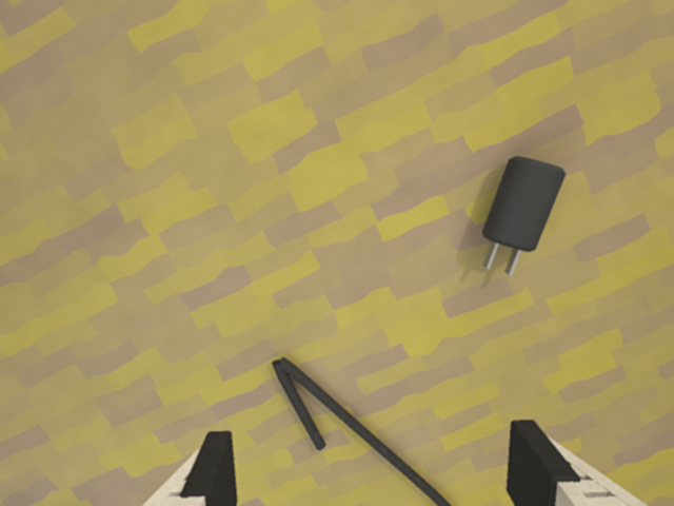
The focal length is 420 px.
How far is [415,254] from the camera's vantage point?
0.24 meters

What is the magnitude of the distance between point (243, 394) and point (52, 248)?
0.450 feet

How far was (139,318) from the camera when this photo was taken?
24.6 cm

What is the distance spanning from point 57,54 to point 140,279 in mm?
122

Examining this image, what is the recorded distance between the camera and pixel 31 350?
0.25m

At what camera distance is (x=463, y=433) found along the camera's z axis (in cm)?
26.5

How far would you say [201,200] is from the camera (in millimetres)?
230

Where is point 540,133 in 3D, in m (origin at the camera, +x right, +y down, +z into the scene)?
(0.107, -0.063, 0.222)

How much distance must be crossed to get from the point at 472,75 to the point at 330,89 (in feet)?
0.24

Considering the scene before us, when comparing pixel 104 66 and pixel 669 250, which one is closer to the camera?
pixel 104 66

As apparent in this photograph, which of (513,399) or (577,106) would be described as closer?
(577,106)

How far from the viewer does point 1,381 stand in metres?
0.26

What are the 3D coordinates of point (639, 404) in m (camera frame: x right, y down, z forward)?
(0.187, 0.093, 0.260)

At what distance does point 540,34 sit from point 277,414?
0.26 m

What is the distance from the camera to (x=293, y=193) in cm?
22.9

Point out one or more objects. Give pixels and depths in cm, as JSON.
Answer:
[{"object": "plug", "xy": [521, 207], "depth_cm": 20.7}]

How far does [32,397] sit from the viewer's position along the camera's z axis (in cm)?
25.8
